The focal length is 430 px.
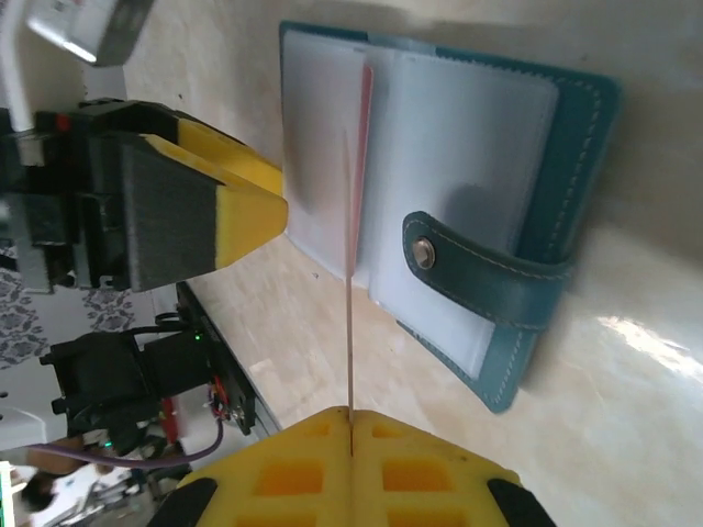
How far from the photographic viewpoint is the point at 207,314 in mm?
480

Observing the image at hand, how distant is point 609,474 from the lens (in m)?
0.128

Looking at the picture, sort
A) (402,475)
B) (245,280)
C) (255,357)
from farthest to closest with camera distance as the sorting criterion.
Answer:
1. (255,357)
2. (245,280)
3. (402,475)

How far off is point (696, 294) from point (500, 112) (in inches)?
2.51

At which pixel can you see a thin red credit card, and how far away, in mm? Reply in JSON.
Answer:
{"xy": [365, 137], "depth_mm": 158}

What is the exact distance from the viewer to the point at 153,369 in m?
0.428

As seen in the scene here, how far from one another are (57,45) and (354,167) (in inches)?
5.15

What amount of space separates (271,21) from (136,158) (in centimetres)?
11.3

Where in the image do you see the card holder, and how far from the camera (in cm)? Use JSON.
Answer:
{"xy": [555, 144], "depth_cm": 10.3}

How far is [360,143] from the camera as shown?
0.526 feet

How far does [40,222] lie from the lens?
6.18 inches

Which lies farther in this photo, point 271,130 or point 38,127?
point 271,130

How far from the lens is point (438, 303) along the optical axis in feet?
0.495

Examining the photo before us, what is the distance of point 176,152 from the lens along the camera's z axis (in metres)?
0.169

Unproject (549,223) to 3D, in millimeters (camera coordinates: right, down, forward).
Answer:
(50, -11, 109)

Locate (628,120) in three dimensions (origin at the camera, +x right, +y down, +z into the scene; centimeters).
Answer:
(6.5, -3.5, 10.1)

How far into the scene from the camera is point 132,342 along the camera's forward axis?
433mm

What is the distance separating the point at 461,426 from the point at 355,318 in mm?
75

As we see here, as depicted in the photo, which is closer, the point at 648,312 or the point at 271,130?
the point at 648,312
